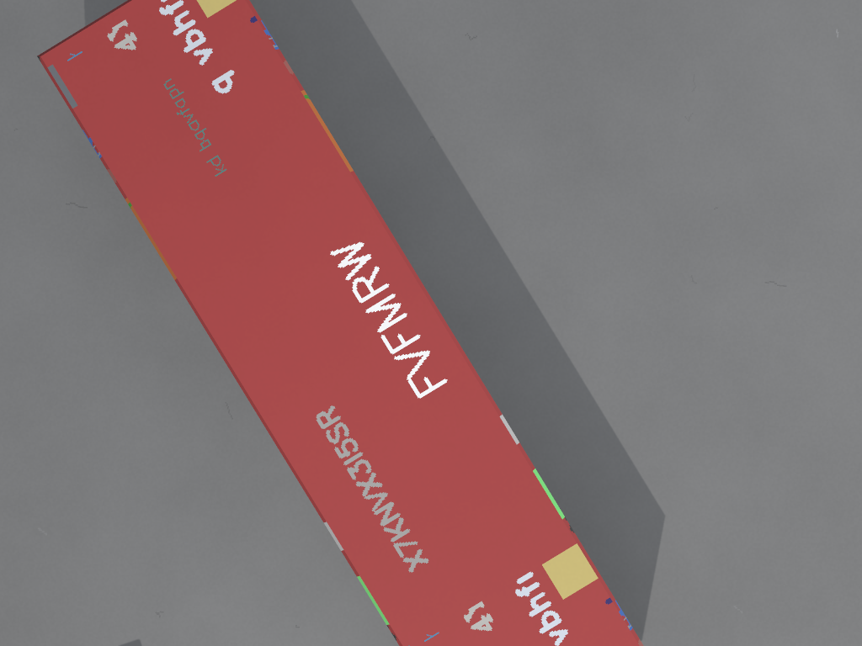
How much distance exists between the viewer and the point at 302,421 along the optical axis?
243mm

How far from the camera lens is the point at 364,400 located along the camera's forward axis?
243 mm

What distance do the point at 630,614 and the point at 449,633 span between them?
6.0 centimetres

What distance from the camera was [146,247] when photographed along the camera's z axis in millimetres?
278

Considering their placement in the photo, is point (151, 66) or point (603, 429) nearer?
point (151, 66)

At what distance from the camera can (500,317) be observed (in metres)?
0.279

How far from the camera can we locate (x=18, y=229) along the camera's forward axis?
10.95 inches

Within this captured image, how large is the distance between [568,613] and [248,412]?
95 mm

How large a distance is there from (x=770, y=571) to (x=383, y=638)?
0.101 metres

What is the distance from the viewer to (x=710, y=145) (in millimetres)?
278

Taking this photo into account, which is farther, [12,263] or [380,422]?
[12,263]

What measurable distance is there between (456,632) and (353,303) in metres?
0.077

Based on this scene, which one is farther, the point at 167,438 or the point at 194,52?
the point at 167,438

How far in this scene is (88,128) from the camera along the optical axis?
0.241 metres

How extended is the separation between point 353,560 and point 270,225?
7.7 centimetres

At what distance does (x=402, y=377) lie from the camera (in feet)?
0.795

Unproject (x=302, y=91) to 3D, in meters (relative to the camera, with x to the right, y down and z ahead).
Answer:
(-0.029, -0.052, 0.242)

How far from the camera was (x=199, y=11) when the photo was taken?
24.1 centimetres

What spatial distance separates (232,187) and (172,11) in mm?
41

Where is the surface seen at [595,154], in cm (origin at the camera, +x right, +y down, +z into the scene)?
(4.2, -4.3, 27.8)

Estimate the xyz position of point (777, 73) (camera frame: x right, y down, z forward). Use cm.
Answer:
(8.8, -6.4, 27.7)
